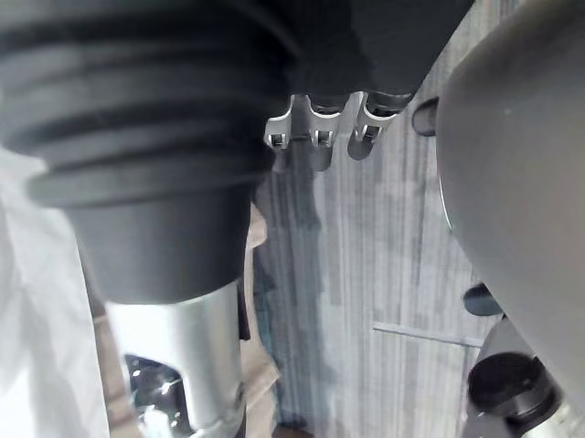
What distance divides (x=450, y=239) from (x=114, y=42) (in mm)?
667

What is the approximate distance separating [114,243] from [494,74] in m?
0.130

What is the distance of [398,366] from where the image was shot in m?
0.732

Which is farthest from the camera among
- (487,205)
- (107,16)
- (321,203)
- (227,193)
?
(321,203)

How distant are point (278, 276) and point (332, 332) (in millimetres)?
218

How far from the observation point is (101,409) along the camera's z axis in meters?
0.293

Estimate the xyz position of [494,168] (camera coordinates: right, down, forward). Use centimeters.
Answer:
(8.0, -2.3, 10.5)

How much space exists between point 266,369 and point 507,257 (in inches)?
24.03

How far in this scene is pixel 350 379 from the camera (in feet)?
2.644

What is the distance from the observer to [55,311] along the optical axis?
0.796 feet

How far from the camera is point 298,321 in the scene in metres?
0.820

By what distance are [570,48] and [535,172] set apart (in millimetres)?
40

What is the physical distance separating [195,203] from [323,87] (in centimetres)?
6.6

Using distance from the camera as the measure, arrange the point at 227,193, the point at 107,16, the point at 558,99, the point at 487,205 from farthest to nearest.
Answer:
1. the point at 487,205
2. the point at 558,99
3. the point at 227,193
4. the point at 107,16

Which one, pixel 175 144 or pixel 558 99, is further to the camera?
pixel 558 99

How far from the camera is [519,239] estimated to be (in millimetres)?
101

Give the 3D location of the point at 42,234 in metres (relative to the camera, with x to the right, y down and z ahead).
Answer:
(-0.200, 0.004, 0.228)

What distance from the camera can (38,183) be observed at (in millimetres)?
49

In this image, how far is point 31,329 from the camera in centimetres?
22.8

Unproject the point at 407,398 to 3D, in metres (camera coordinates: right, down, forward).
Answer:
(0.329, 0.456, 0.749)

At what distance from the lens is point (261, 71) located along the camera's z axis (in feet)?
0.174

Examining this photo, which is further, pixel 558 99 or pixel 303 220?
pixel 303 220

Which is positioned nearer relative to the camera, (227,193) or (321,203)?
(227,193)
